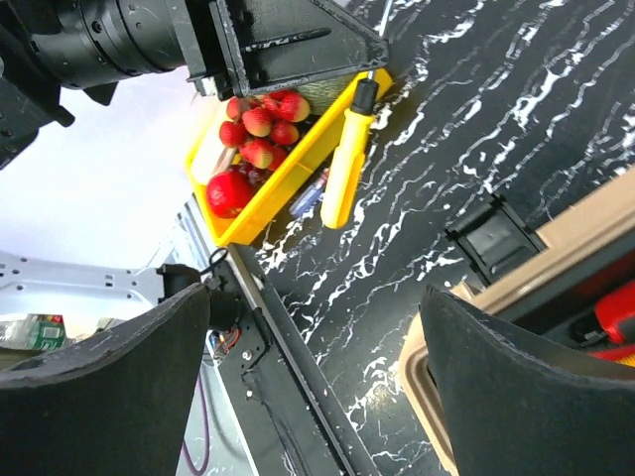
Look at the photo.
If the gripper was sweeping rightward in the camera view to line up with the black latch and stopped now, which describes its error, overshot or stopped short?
stopped short
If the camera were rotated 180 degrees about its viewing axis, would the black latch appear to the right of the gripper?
no
